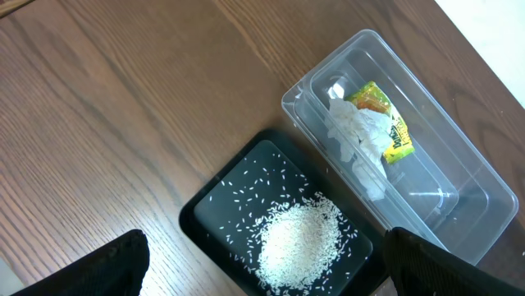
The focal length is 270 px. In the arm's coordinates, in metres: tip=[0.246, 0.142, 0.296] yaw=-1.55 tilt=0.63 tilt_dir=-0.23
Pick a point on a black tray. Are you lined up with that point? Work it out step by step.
Black tray: pixel (207, 215)
Spot straight below the gripper: (226, 201)
Offset right in the picture ≈ -0.026 m
Offset up in the picture ≈ -0.019 m
Picture right, in the arm's axes = (cos(yaw), sin(yaw)) = (cos(-1.55), sin(-1.55)) = (0.021, -1.000)
Picture up, in the arm's axes = (-sin(yaw), cos(yaw)) = (1.000, 0.021)
Move = offset right * picture right + offset up * picture up = -0.026 * (0.021, -1.000) + (-0.019) * (1.000, 0.021) = (-0.020, 0.026) m
Goal = tip + move = (0.246, 0.142) + (-0.020, 0.026) = (0.226, 0.168) m
Distance to move = sqrt((-0.020)^2 + 0.026^2) = 0.033 m
Lined up (within 0.02 m)? 0.033 >= 0.02, so no
